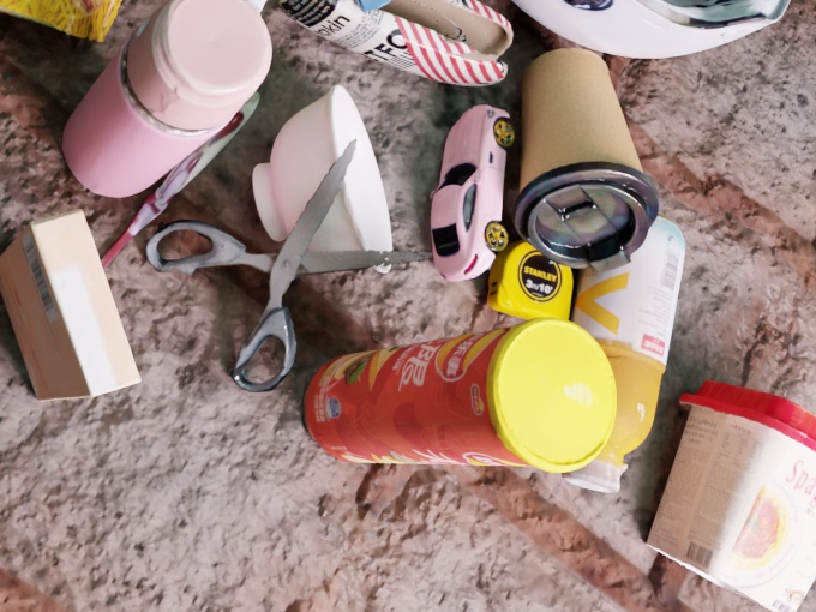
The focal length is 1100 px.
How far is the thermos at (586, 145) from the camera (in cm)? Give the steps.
Edge pixels: (591, 52), (578, 269)
Physical size across the view ≈ 14.6 cm
Size in pixels = √((591 − 578)² + (269 − 52)²) = 217 px
Distance = focal length × physical size ÷ size in pixels = 1100 × 14.6 ÷ 217 = 74.0 cm
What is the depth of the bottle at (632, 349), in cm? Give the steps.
Edge pixels: (658, 217), (611, 493)
Physical size across the view ≈ 19.0 cm
Size in pixels = √((658 − 611)² + (493 − 217)²) = 280 px
Distance = focal length × physical size ÷ size in pixels = 1100 × 19.0 ÷ 280 = 74.6 cm
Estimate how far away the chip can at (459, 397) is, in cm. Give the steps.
Edge pixels: (303, 395), (617, 395)
Physical size across the view ≈ 17.2 cm
Size in pixels = 617 − 303 = 314 px
Distance = focal length × physical size ÷ size in pixels = 1100 × 17.2 ÷ 314 = 60.3 cm
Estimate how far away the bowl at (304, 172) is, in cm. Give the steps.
Edge pixels: (333, 86), (333, 252)
Physical size across the view ≈ 10.2 cm
Size in pixels = 252 − 86 = 166 px
Distance = focal length × physical size ÷ size in pixels = 1100 × 10.2 ÷ 166 = 67.6 cm
